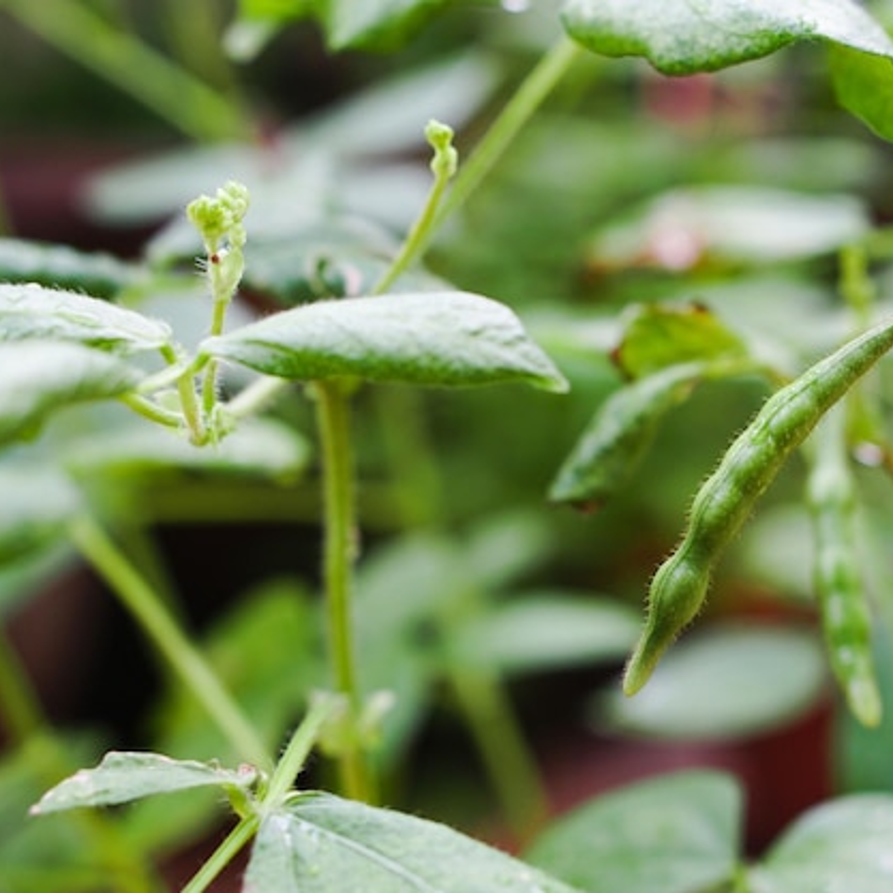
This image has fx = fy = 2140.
What is the distance between the camera and the fuzzy green pod located at column 752, row 480? [mm]
=> ~209 mm
What is the distance between the camera and the green stem located at column 341, row 562? [mm]
=> ~258 mm
What is the distance between the camera and the green leaf located at column 395, row 343? [mm]
=> ~208 mm
What is the distance between the camera and the spot at column 279, row 277? [mm]
=> ~266 mm
What is the distance between the camera and the spot at column 58, row 320? [mm]
=> ~213 mm
What is the distance between the camera and the spot at column 686, row 574? [mm]
=> ~209 mm
Can you tell how far the spot at column 9, row 493 is from the camera? [mm]
=> ~321 mm
How far are the green leaf located at column 395, row 343 and the fuzzy green pod located at column 752, row 480 from each other? [mm]
=> ~37 mm
